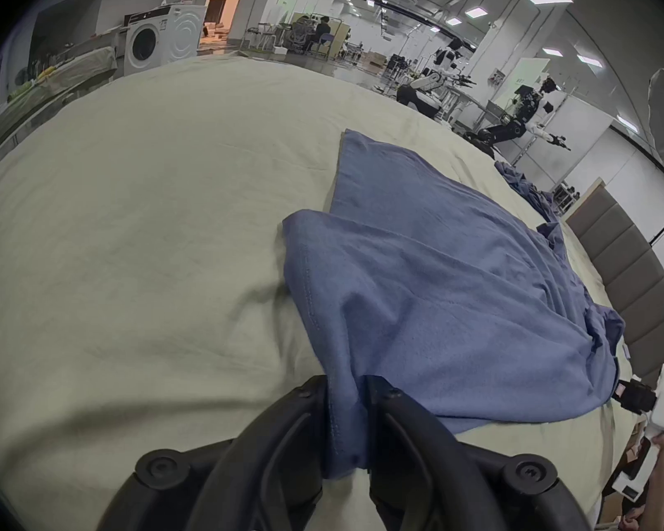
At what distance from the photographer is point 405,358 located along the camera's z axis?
0.387 ft

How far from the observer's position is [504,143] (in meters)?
2.854

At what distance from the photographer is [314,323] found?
0.108 metres

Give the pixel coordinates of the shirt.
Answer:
[446, 304]

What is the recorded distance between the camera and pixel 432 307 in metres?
0.145

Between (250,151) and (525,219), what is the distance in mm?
583

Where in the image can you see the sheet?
(123, 239)

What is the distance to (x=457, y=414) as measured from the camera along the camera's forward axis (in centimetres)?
10.6

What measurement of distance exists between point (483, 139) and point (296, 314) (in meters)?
2.881

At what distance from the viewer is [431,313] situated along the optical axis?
142 mm

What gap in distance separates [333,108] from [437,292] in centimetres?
38.5

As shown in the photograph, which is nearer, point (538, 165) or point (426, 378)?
point (426, 378)

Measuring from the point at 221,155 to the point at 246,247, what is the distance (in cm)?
11.3

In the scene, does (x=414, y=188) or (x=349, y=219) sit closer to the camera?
(x=349, y=219)

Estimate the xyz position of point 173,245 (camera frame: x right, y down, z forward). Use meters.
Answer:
(-0.094, -0.013, 0.119)

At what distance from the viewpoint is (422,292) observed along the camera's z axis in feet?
0.495

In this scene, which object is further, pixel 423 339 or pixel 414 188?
pixel 414 188

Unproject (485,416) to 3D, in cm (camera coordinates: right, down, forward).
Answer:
(9.8, 9.8, 10.9)

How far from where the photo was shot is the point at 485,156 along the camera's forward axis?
720mm
